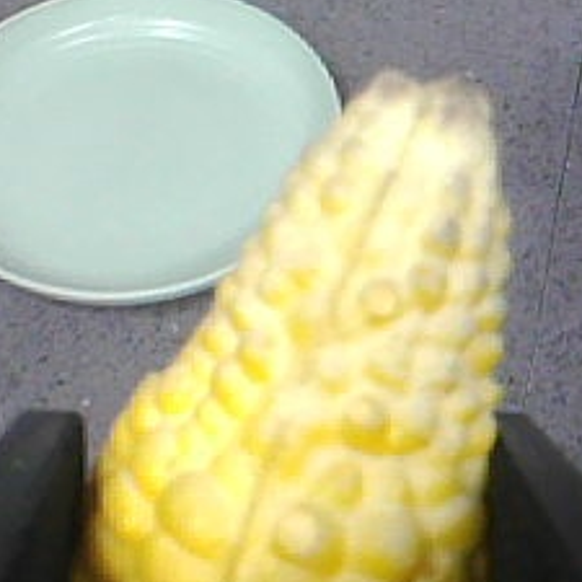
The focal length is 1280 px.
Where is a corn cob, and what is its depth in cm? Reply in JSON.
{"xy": [283, 565], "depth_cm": 9.8}
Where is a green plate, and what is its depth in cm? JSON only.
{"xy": [109, 138], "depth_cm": 62.1}
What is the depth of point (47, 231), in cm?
58.2
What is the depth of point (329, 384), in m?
0.103
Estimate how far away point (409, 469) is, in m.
0.103
